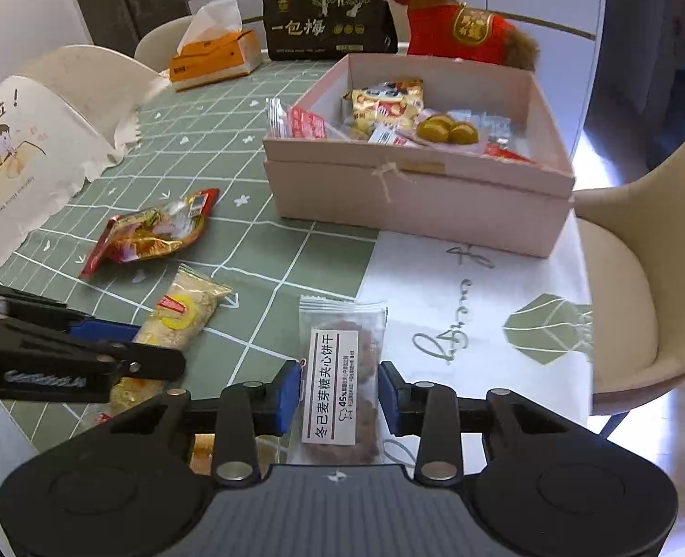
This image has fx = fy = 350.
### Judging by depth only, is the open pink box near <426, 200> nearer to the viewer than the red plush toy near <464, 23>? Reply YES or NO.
YES

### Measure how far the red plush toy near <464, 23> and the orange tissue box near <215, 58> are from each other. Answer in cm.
39.7

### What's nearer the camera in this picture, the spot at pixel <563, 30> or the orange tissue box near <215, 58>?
orange tissue box near <215, 58>

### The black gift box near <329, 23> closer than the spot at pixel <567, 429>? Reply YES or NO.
NO

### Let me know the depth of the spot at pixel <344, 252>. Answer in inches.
9.1

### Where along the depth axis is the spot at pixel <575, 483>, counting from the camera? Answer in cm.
4.4

